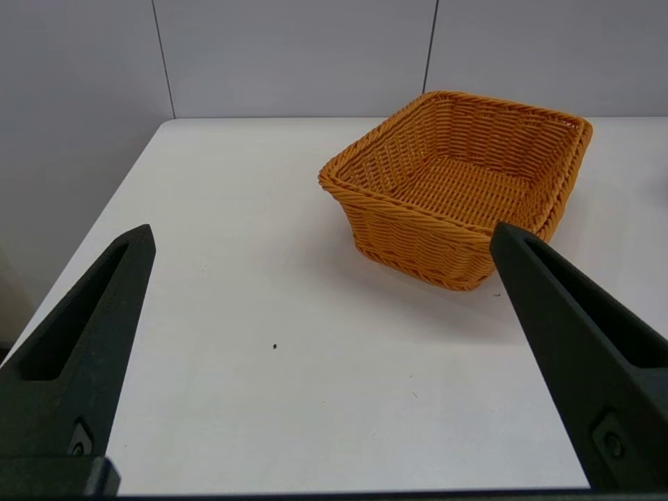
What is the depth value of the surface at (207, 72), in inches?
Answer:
27.4 inches or so.
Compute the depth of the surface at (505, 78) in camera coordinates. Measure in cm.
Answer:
Close to 73.8 centimetres.
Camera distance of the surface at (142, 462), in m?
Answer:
Roughly 0.282 metres.
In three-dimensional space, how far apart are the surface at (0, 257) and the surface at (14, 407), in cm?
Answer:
My estimate is 107.3 centimetres.
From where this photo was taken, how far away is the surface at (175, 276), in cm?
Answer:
42.5 centimetres, roughly.
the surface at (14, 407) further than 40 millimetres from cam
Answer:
yes
